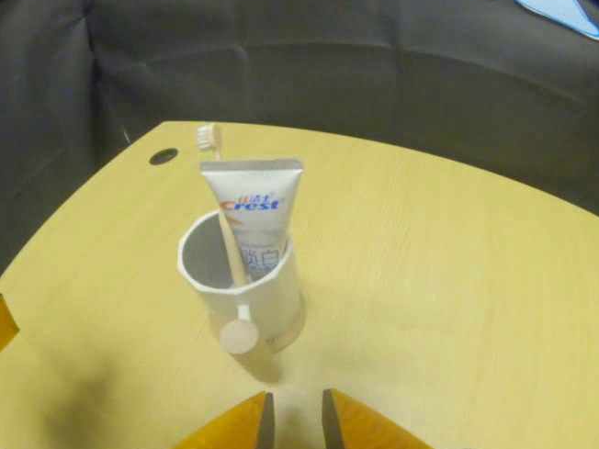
distance camera to the spot at pixel (307, 154) ... 501 mm.
estimated depth of the spot at pixel (217, 390) ... 210 mm.
the desktop at (486, 294) range from camera ... 261 mm.
the spot at pixel (132, 174) depth estimate ... 498 mm.
